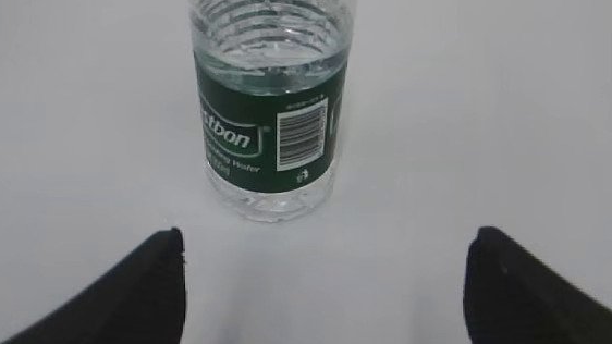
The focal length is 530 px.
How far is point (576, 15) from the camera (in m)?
0.386
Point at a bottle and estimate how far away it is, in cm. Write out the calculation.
Location: (257, 157)
Edge pixels: (194, 57), (347, 57)
Apparent size = 347 − 194 = 153 px
Real size ≈ 5.5 cm
Depth = focal length × real size ÷ apparent size = 530 × 5.5 ÷ 153 = 19.1 cm
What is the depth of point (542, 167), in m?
0.273
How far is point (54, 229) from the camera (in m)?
0.229
